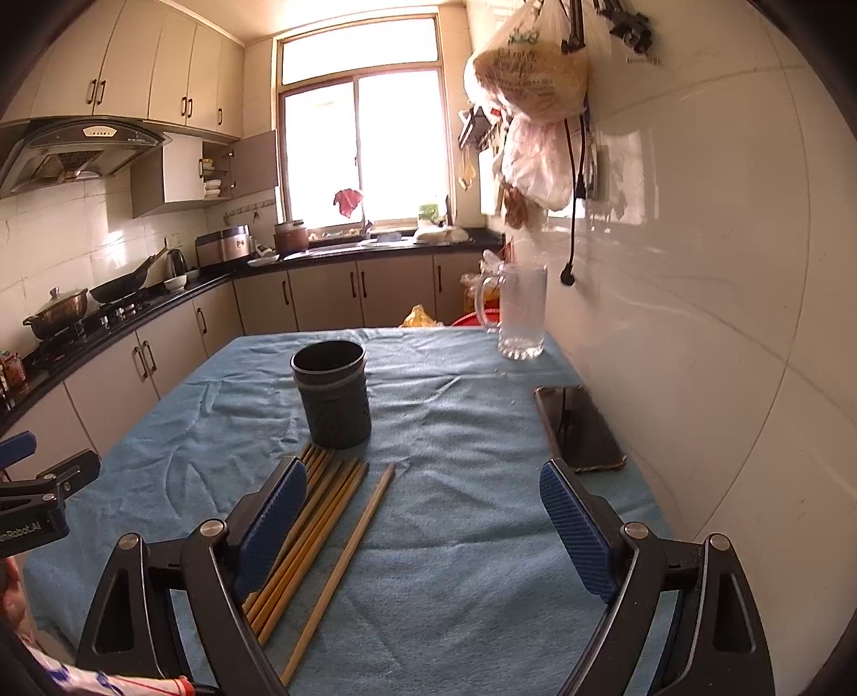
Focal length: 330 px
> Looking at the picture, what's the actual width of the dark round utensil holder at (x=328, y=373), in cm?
About 7.0 centimetres across.
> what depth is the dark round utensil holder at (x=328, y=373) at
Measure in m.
It's roughly 0.309 metres from the lens.
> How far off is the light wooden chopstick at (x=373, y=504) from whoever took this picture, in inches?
Around 11.0 inches.
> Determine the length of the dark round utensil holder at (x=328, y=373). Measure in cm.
Looks like 12.5 centimetres.
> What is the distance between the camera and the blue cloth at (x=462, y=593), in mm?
199 millimetres.
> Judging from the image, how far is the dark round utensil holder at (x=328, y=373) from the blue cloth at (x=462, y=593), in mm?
They're about 228 millimetres apart.
